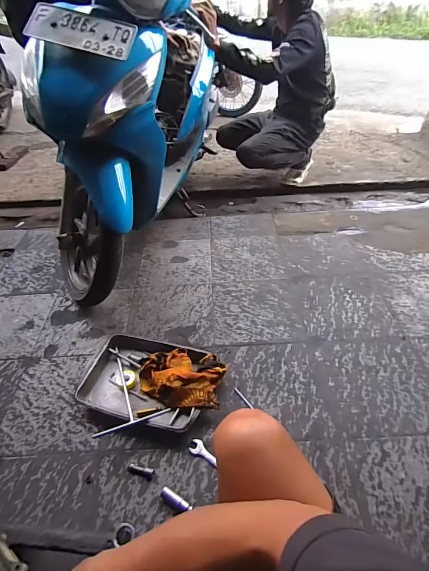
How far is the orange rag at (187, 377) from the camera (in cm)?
91.1
